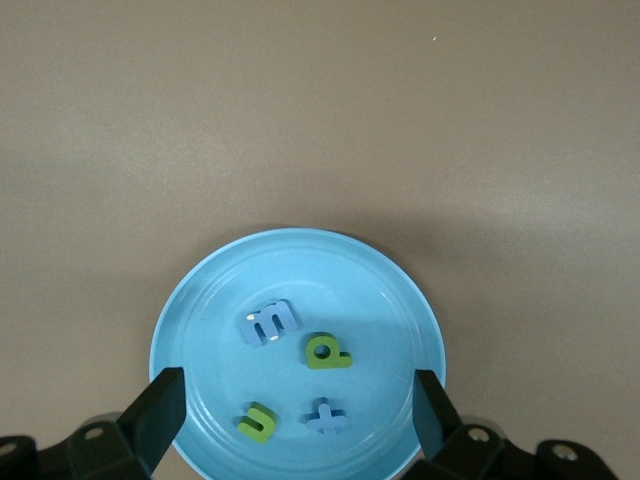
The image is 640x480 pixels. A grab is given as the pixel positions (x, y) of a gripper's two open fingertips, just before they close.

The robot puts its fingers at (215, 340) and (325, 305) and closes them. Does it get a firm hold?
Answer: Yes

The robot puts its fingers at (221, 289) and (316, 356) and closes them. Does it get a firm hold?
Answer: No

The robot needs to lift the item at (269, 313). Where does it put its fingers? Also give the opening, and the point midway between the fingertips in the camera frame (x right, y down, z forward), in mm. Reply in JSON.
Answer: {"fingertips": [[253, 293], [284, 350]], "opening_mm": 47, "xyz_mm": [-39, 56, 277]}

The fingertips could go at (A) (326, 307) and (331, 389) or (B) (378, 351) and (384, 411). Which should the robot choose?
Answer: A

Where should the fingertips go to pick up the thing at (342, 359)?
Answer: [[326, 318], [329, 378]]

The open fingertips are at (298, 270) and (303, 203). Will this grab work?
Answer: Yes

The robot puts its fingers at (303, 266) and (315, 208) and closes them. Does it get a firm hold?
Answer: Yes

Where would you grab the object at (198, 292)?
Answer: [[300, 264], [301, 210]]

